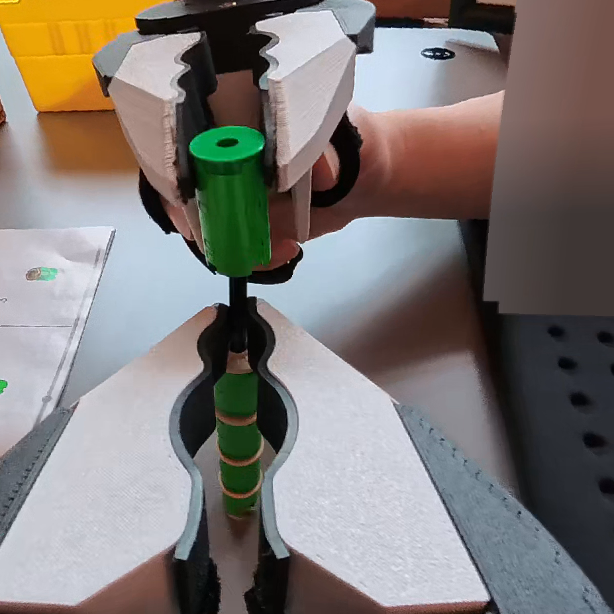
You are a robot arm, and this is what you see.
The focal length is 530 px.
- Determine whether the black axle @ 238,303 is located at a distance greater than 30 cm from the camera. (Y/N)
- N
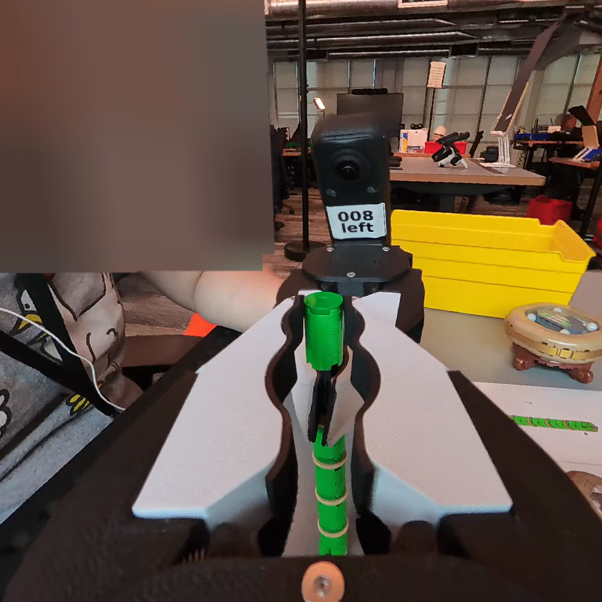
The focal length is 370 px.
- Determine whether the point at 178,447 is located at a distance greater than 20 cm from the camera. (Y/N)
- N
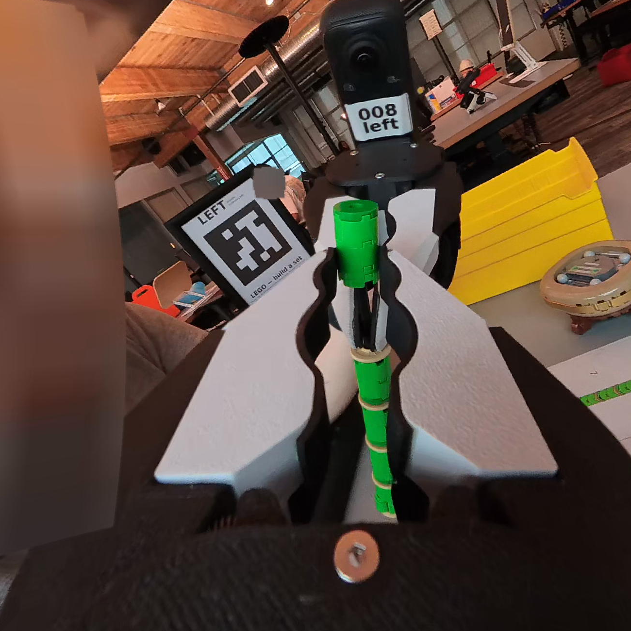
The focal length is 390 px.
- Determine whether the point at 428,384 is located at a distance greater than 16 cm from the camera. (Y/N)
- N
